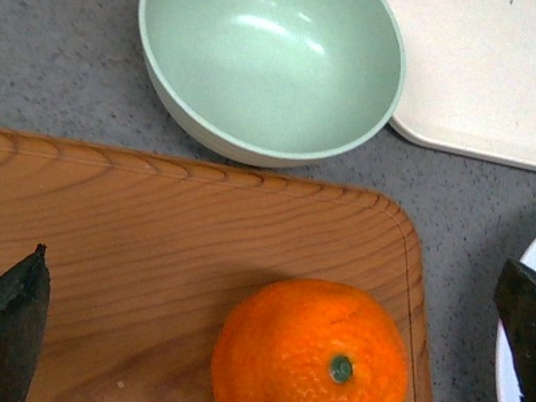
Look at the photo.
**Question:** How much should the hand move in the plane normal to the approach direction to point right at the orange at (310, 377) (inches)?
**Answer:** Right 0.8 inches, then down 3.2 inches

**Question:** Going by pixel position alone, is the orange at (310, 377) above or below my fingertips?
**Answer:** Below

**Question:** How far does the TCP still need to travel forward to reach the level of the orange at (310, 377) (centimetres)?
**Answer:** 4.3 centimetres

